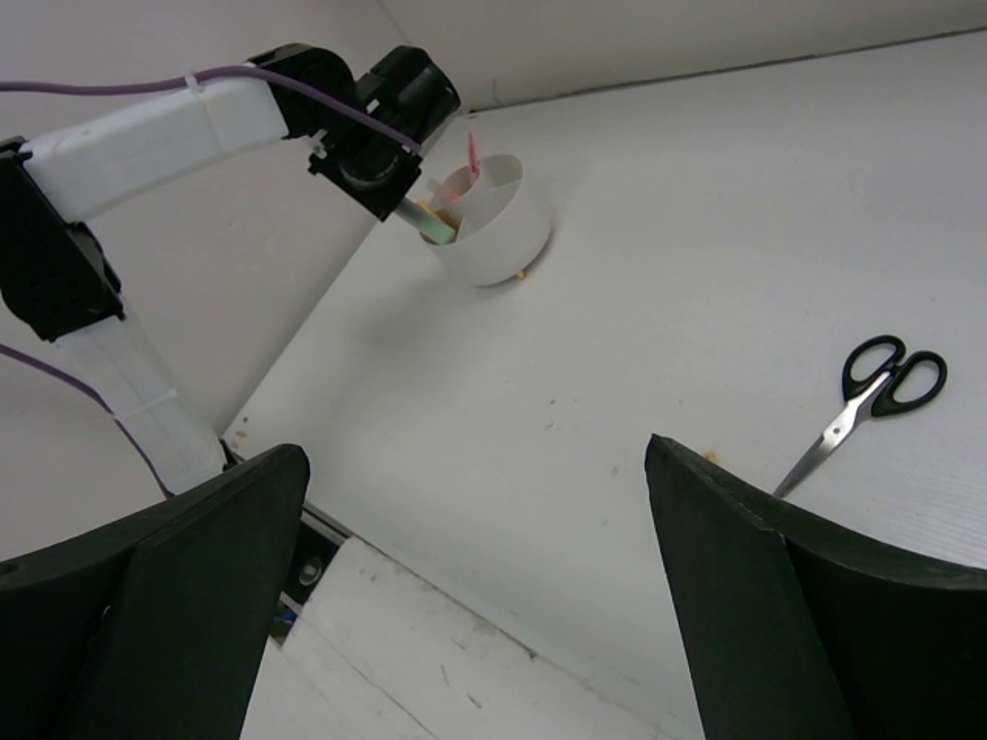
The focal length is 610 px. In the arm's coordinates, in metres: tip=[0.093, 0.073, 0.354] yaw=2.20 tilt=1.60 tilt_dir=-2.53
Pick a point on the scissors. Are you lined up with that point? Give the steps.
Scissors: at (867, 404)
Spot straight below the gripper: (777, 721)
Gap right in the picture ~ 0.122 m
Gap up in the picture ~ 0.188 m
Picture right, in the arm's axes = (cos(yaw), sin(yaw)) = (cos(2.20), sin(2.20)) = (-0.589, 0.808)
Picture up, in the arm's axes = (-sin(yaw), cos(yaw)) = (-0.808, -0.589)
Move = gap right * picture right + gap up * picture up = 0.122 * (-0.589, 0.808) + 0.188 * (-0.808, -0.589) = (-0.224, -0.012) m
New position = tip + move = (0.093, 0.073) + (-0.224, -0.012) = (-0.131, 0.061) m
Length of the move = sqrt((-0.224)**2 + (-0.012)**2) = 0.224 m
Lined up (within 0.02 m)? 0.224 >= 0.02, so no
